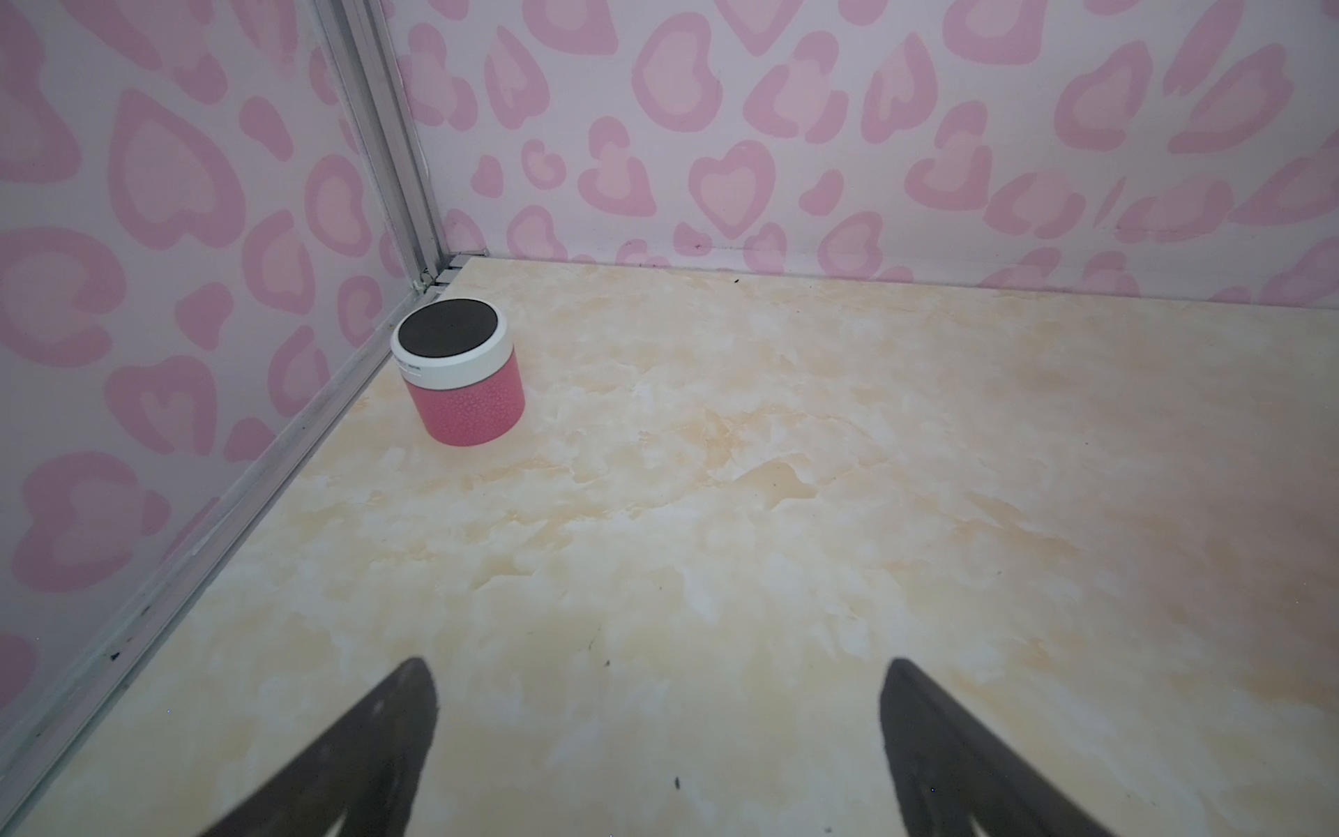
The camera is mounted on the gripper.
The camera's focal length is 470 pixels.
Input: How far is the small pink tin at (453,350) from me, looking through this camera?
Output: It's roughly 9.5 inches from the lens.
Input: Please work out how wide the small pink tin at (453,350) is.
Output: The small pink tin at (453,350): about 2.3 inches.
